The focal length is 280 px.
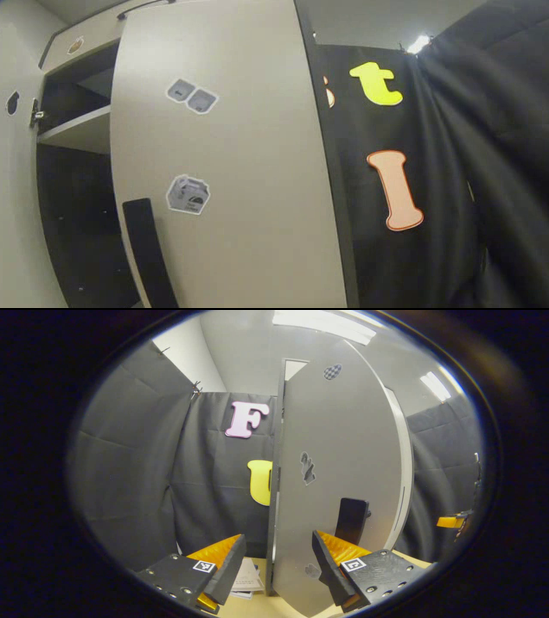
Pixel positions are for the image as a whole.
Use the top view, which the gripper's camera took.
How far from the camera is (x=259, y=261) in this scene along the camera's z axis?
30.3cm

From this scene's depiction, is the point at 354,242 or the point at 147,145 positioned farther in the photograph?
the point at 354,242

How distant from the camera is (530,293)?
0.487m

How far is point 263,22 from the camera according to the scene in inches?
15.14

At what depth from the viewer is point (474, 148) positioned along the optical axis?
2.805 feet

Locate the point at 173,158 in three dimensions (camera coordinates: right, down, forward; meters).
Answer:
(-0.115, 0.001, 0.305)

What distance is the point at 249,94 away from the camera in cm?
34.8

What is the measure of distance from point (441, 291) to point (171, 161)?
3.385 ft

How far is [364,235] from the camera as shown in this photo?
0.832 m

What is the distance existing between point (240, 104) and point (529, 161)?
0.870 m

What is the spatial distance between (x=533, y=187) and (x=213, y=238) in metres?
0.914

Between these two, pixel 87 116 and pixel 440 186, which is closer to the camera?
pixel 87 116

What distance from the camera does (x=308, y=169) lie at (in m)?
0.340

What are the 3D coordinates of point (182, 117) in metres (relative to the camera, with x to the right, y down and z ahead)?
(-0.109, -0.055, 0.319)

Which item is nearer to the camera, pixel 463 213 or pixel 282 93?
pixel 282 93

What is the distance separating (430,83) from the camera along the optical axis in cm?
111.8

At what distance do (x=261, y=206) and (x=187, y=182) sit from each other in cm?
9.2

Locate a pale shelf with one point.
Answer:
(78, 132)
